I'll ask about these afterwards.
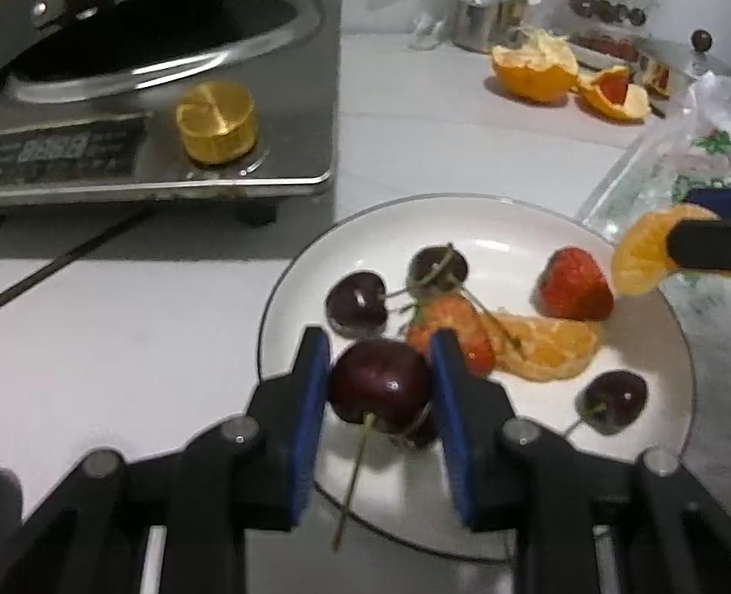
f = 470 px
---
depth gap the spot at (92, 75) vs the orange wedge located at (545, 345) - 5.8cm
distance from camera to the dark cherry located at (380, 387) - 11.2cm
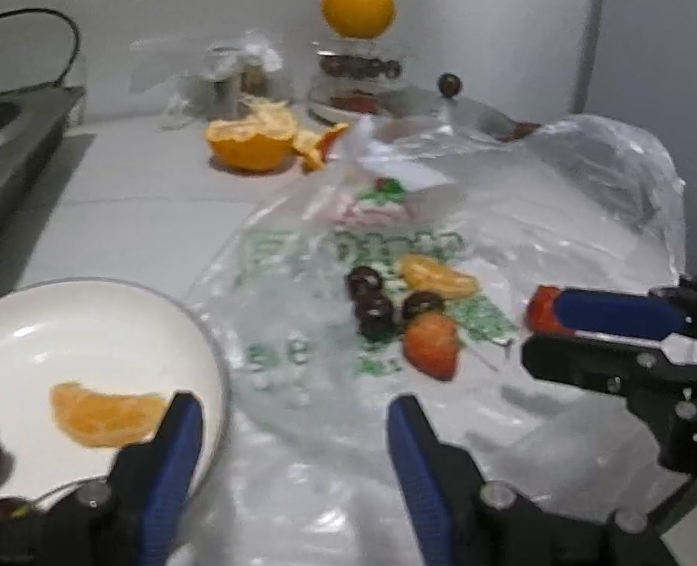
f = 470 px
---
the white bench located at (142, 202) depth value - 40.2cm
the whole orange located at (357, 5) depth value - 50.6cm
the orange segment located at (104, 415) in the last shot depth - 18.0cm
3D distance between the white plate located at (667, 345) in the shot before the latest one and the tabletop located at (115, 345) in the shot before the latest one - 26.5cm
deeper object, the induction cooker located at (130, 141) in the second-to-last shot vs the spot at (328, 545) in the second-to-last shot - The induction cooker located at (130, 141) in the second-to-last shot
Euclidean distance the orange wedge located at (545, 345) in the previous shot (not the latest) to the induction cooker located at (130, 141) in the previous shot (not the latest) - 22.5cm
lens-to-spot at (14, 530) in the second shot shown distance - 6.0cm
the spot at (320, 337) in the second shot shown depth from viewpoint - 27.7cm
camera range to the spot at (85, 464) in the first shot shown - 6.9cm
